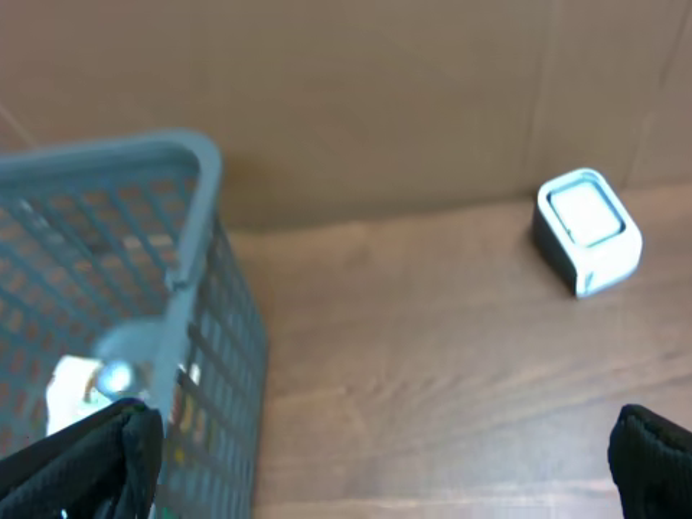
1. Estimate how far from the lens the basket at pixel (188, 160) is.
Options: 86cm | 41cm
41cm
2. Depth to point (379, 216), please.
Options: 259cm | 167cm | 108cm | 70cm
70cm
3. Measured from the camera, is point (375, 139) farther than point (423, 400)?
Options: Yes | No
Yes
4. Tell me by how much point (52, 238) is farther from the camera than point (234, 469).
Options: 20cm | 42cm | 9cm | 90cm
9cm
5. Depth to point (440, 336), please.
Options: 106cm | 56cm
56cm
6. What distance is there between the basket at pixel (188, 160) and point (234, 469)?
Options: 27cm | 3cm | 6cm | 13cm
27cm
